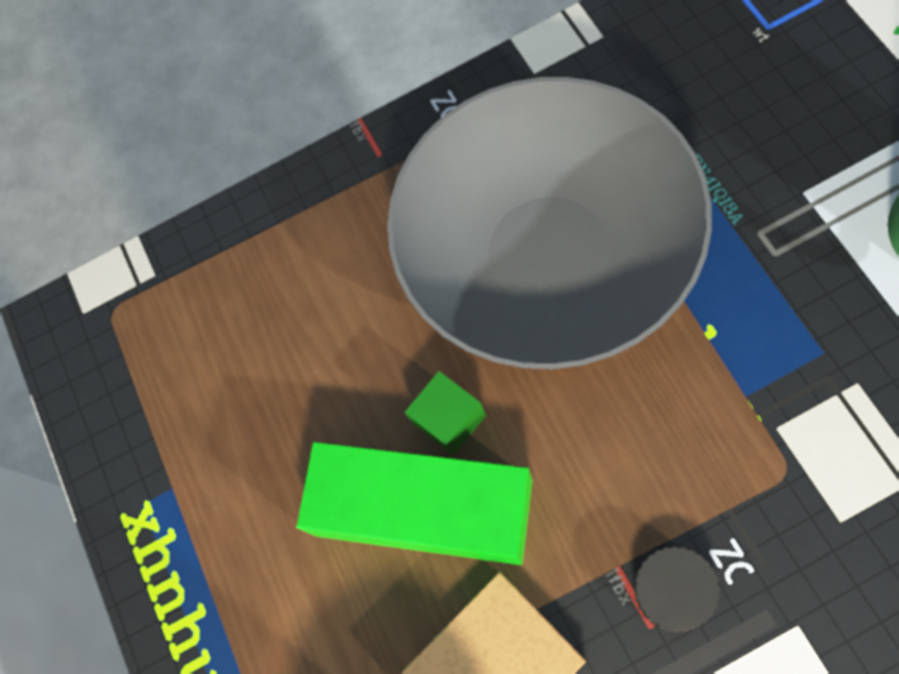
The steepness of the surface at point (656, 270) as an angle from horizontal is 42°.
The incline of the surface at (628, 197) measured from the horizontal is 34°.
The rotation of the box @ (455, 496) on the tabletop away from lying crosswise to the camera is 8°.
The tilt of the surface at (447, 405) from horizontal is 0°.
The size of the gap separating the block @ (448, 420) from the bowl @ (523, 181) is 0.022 meters.
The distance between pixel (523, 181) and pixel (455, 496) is 0.223 meters.
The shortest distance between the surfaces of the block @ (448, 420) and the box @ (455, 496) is 0.009 meters.
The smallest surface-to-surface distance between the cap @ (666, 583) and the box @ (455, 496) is 0.065 meters.
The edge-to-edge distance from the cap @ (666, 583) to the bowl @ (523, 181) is 0.111 meters.
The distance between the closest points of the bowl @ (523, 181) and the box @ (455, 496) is 0.056 meters.
